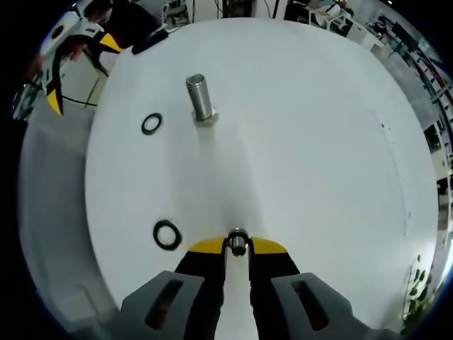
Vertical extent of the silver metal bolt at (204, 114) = 65 millimetres
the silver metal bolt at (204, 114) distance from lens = 158 millimetres
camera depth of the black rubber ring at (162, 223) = 147 millimetres
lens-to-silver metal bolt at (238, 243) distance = 120 millimetres
